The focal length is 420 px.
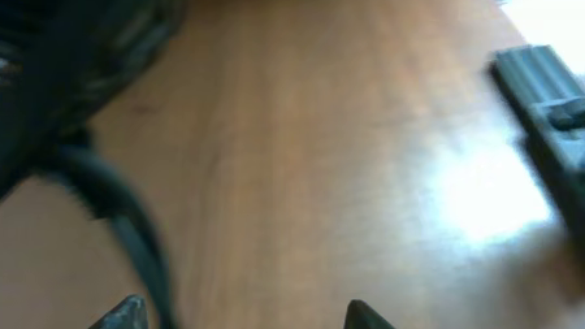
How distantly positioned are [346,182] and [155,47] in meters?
0.331

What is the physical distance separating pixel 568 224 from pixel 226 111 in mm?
376

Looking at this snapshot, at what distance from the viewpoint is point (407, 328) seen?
33.8cm

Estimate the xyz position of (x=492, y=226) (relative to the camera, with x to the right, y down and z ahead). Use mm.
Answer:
(174, 55, 385)

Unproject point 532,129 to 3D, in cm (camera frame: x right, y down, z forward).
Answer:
(23.6, -3.5, 44.1)

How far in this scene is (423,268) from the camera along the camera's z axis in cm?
36.8

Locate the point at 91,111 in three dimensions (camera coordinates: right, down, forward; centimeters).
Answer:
(-5.6, -1.5, 11.3)

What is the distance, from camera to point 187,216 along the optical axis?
438 mm

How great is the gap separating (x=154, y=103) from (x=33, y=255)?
24.9cm

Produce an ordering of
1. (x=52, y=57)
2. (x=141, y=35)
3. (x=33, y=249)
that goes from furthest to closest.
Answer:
(x=33, y=249), (x=141, y=35), (x=52, y=57)

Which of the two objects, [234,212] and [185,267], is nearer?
[185,267]

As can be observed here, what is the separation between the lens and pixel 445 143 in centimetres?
45.4

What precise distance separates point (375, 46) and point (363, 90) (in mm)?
91

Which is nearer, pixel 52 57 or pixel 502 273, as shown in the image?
pixel 52 57

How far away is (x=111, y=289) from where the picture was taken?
0.393 m

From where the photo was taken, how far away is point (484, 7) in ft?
1.970

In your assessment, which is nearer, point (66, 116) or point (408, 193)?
point (66, 116)

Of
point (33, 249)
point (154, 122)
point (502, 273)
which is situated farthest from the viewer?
point (154, 122)

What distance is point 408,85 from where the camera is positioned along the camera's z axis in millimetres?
521

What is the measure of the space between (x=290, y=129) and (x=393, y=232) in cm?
17.5

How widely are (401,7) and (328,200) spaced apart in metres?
0.356

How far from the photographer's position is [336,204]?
1.385 feet

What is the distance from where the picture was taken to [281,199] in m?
0.436
